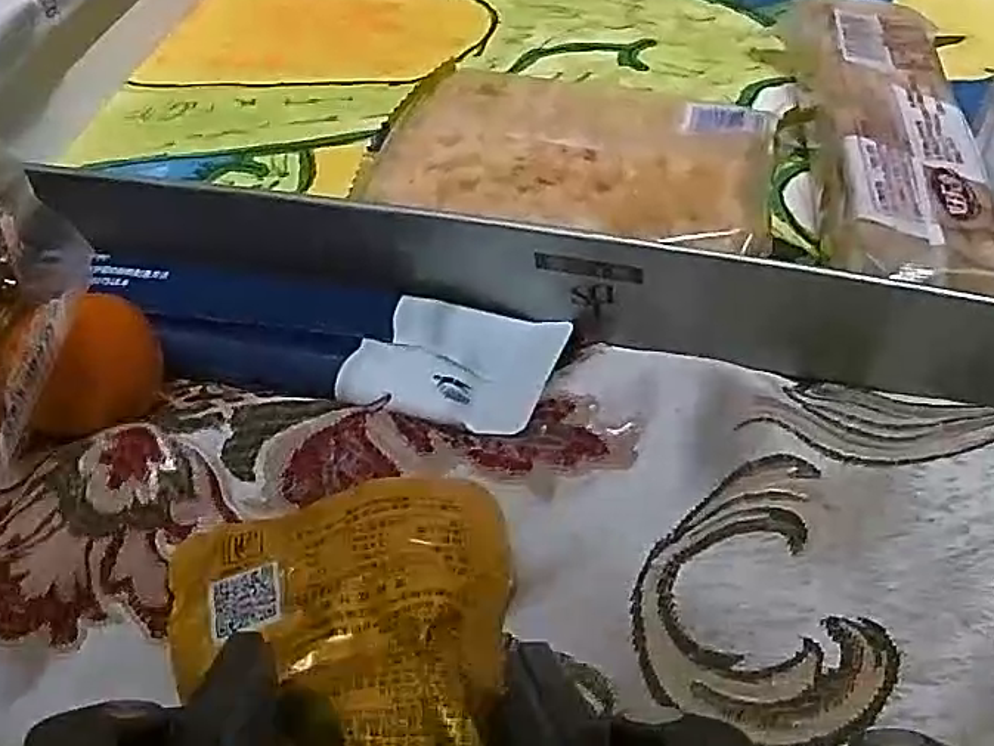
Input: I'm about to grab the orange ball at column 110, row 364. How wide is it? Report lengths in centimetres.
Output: 2.2 centimetres.
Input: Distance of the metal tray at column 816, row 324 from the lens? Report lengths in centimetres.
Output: 21.8 centimetres.
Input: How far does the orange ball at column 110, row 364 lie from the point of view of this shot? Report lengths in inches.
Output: 8.6 inches.
